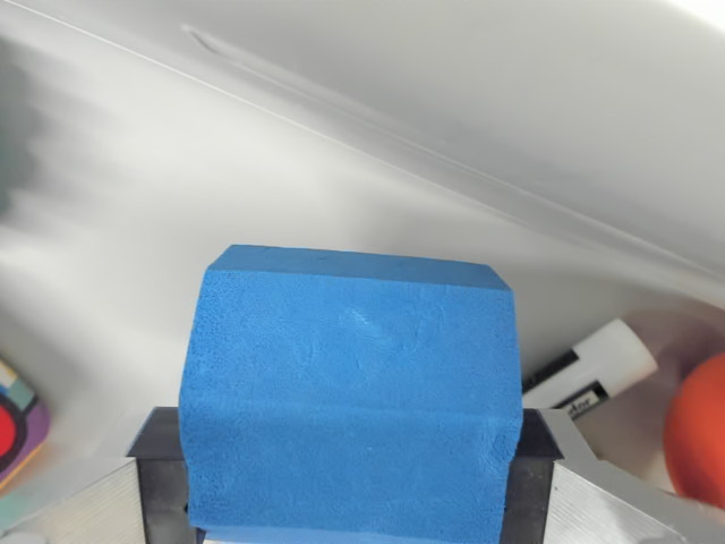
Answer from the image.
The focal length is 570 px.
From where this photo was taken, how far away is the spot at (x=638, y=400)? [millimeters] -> approximately 185 mm
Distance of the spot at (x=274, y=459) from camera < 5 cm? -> no
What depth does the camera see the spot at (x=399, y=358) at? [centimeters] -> approximately 9.2 cm
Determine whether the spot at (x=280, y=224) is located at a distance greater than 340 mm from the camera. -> no
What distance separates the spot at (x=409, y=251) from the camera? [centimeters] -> approximately 17.3 cm
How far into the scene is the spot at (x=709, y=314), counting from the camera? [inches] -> approximately 6.9 in
